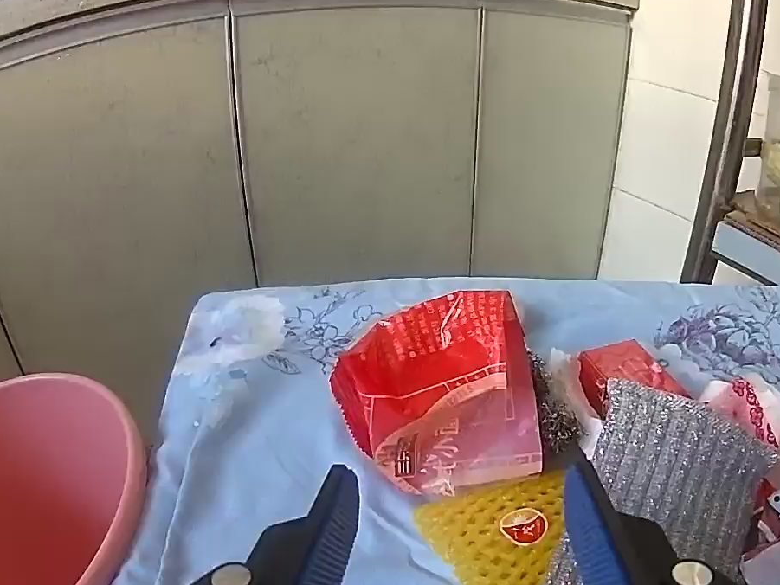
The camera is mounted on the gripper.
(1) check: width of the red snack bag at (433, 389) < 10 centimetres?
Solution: yes
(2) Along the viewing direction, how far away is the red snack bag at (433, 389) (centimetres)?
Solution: Maybe 20.9 centimetres.
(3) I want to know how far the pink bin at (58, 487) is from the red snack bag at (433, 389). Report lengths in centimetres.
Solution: 31.1 centimetres or so.
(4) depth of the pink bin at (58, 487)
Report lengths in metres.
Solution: About 0.297 metres from the camera.
